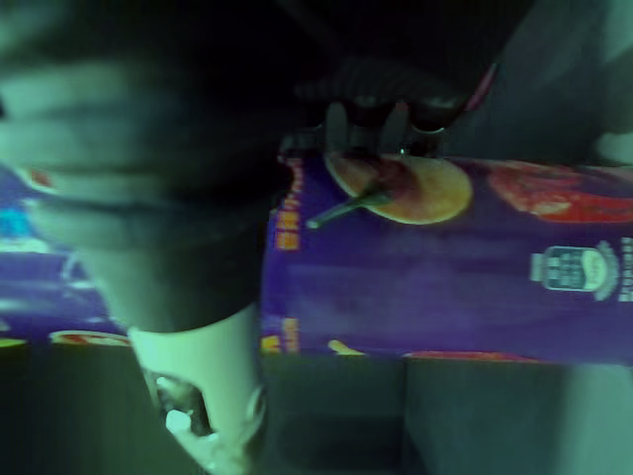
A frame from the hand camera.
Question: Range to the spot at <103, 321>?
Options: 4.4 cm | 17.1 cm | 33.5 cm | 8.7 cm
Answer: 8.7 cm

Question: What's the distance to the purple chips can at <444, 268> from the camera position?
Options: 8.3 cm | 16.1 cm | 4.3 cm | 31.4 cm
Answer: 8.3 cm

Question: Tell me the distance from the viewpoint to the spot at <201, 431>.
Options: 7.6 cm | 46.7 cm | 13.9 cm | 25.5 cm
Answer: 7.6 cm

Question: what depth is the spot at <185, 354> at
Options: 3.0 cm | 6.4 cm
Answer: 6.4 cm

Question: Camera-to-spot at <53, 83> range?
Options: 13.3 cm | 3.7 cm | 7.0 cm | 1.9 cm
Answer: 3.7 cm

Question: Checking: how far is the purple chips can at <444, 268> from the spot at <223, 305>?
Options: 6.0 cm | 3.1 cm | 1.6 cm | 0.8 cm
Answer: 6.0 cm

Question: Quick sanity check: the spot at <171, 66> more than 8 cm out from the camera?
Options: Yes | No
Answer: No

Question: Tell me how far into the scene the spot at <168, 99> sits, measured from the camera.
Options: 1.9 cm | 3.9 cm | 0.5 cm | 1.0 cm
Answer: 3.9 cm

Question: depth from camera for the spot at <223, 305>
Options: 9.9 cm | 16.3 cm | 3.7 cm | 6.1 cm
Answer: 6.1 cm

